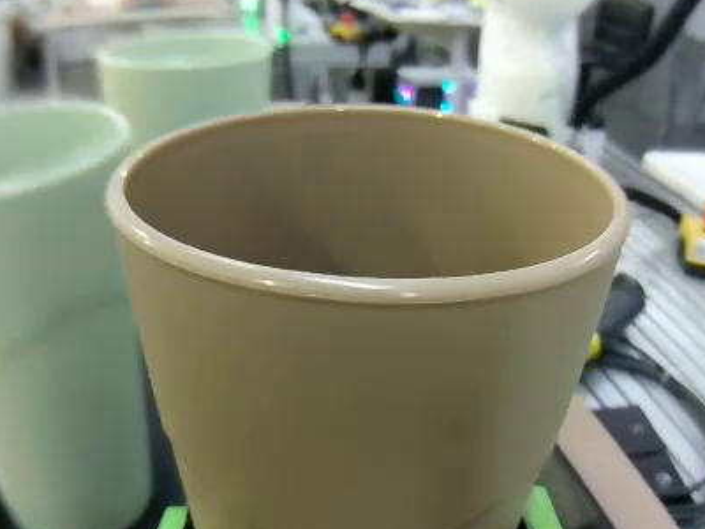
<question>How far away does pixel [425, 297] sit from the point where this was shot (centimetres)?</question>
<answer>approx. 6.9cm</answer>
<question>depth from camera for pixel [201, 191]
Use centimetres.</question>
<answer>approx. 12.2cm</answer>
<question>Would you say pixel [110, 62] lies more than 19cm from where the camera is?</question>
<answer>yes</answer>
<question>How far is pixel [110, 62] to pixel [571, 242] (centimetres)?</question>
<answer>approx. 23.9cm</answer>
